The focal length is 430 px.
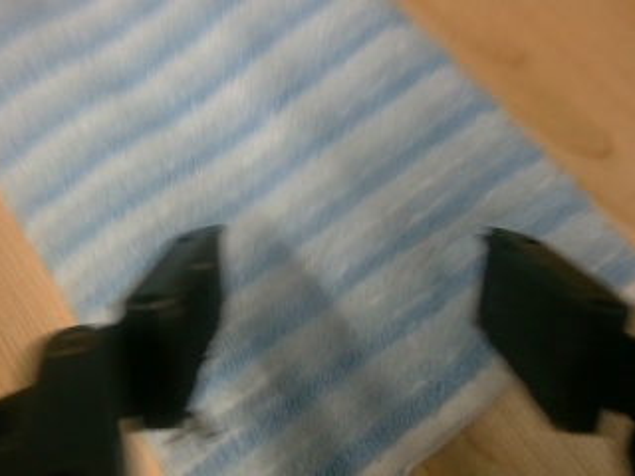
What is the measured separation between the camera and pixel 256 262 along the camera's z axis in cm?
14.0

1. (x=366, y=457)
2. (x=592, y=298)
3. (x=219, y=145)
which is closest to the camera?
(x=592, y=298)

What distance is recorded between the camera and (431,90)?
0.492ft

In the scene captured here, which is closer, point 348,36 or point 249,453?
point 249,453

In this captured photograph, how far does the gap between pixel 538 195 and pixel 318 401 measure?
96mm

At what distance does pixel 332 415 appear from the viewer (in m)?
0.130

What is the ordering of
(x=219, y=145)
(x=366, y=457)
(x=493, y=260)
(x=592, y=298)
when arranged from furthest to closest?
(x=219, y=145)
(x=366, y=457)
(x=493, y=260)
(x=592, y=298)

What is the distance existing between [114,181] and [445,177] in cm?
11.3

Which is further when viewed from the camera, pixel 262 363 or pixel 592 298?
pixel 262 363

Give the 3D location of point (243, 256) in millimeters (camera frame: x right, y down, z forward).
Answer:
(-24, 6, 141)

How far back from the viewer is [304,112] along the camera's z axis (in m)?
0.150

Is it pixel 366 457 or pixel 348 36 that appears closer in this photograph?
pixel 366 457

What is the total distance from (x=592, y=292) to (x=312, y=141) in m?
0.100

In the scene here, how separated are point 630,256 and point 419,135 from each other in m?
0.076

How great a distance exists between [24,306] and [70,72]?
0.086m

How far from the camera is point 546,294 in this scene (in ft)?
0.238

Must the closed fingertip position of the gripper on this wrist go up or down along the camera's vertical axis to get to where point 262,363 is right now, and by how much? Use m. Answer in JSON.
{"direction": "down", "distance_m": 0.033}

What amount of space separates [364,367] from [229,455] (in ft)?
0.158

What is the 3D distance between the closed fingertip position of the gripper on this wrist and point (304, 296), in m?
0.030

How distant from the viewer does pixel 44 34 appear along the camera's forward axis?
160 millimetres

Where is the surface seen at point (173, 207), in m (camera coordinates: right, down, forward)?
(-0.049, -0.010, 0.145)

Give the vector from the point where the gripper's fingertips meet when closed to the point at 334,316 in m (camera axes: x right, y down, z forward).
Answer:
(-0.001, 0.018, 0.023)

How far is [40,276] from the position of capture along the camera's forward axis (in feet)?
0.464

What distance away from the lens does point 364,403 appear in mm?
130

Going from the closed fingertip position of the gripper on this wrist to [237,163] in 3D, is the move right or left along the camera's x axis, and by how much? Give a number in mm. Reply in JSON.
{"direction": "left", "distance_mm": 34}

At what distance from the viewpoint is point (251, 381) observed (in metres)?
0.133

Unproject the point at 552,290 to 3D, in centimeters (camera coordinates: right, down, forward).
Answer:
(3.9, 0.9, 7.1)
